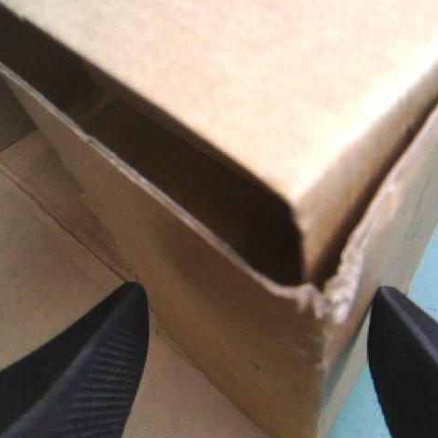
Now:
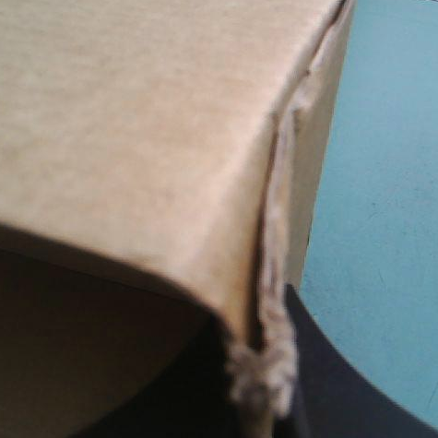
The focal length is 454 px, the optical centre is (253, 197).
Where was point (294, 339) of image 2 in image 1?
on the gripper
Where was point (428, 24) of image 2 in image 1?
out of view
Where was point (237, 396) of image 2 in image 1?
on the gripper
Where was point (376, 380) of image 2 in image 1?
[424, 300]
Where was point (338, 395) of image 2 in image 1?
on the gripper
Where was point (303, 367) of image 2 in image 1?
on the gripper
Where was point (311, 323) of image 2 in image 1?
on the gripper
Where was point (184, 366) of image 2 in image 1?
on the gripper
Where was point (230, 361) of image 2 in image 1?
on the gripper
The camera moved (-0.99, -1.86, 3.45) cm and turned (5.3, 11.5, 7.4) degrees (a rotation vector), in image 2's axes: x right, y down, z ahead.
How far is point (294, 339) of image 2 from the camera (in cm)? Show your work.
Same point in image 1: it moves with the camera, so can't triangulate
Estimated depth ≈ 8.9 cm
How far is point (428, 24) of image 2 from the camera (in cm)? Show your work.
Same point in image 1: out of view, so can't triangulate
Estimated depth ≈ 44.9 cm
